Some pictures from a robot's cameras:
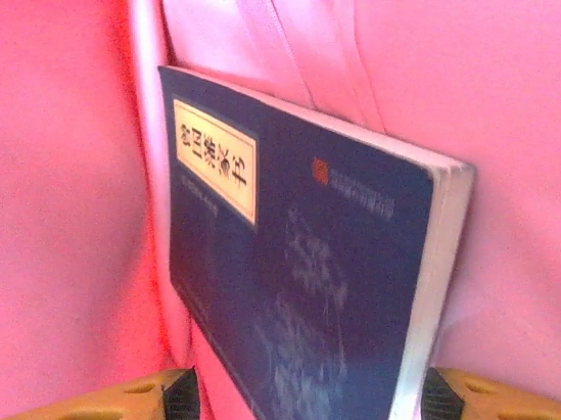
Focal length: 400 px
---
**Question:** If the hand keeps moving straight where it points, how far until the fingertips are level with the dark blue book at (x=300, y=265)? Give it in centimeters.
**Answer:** 2.3 cm.

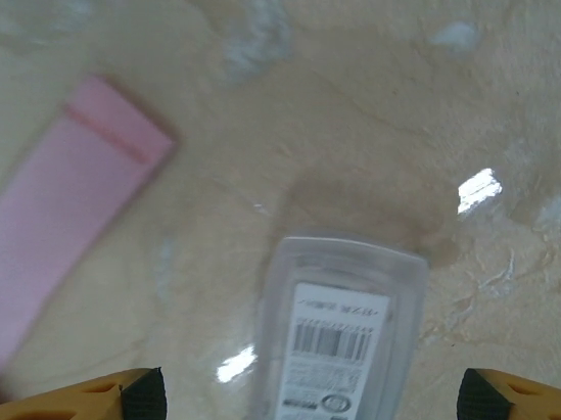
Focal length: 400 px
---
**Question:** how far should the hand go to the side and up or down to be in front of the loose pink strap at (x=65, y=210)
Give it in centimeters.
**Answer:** Left 7.3 cm and up 3.2 cm.

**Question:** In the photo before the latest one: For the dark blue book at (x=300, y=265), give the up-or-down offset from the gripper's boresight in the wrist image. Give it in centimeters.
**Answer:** Up 2.2 cm.

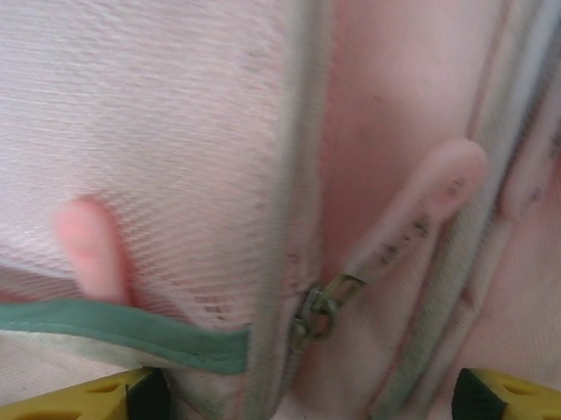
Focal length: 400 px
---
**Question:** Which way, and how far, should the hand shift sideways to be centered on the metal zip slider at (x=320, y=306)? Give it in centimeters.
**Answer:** Right 0.1 cm.

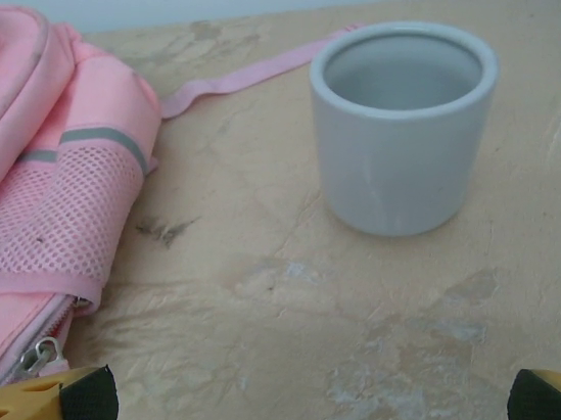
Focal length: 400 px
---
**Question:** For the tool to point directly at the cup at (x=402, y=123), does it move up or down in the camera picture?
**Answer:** Up.

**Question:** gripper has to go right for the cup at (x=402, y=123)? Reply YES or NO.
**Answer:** YES.

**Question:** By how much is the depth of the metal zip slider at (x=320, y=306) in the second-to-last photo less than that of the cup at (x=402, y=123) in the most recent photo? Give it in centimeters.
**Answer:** 5.7 cm.

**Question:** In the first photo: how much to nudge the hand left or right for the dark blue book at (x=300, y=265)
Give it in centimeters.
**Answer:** Left 0.4 cm.

